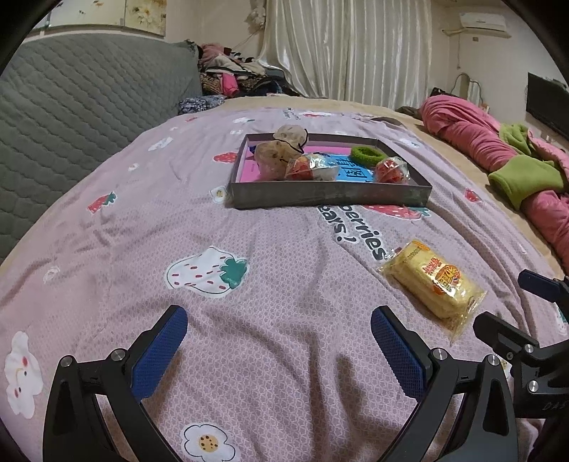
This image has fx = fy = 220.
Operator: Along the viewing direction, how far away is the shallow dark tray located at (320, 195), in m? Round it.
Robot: ~0.28 meters
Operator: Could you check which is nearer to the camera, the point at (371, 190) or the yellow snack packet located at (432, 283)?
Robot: the yellow snack packet located at (432, 283)
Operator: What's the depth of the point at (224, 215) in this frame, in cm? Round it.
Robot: ~26 centimeters
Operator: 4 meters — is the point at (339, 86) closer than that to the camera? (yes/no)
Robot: yes
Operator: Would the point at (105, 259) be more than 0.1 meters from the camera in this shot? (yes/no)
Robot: yes
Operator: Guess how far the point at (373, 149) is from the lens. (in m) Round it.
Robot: ~0.41 meters
